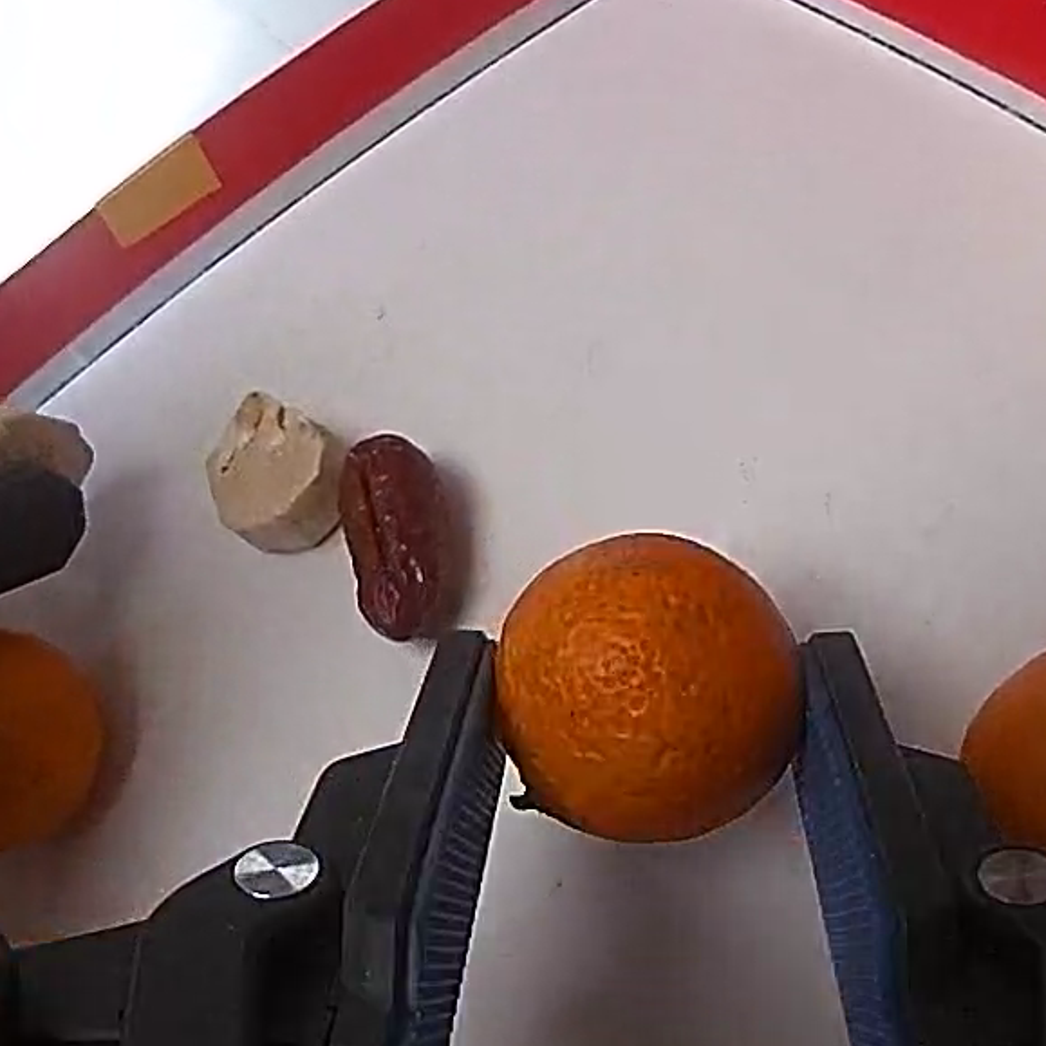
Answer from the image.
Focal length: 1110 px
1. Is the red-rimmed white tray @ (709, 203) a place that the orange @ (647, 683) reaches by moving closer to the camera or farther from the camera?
farther
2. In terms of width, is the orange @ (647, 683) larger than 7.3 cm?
nope
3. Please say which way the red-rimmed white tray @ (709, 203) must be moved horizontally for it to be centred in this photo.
left
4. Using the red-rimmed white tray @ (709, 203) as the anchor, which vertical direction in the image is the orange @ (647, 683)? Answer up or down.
down
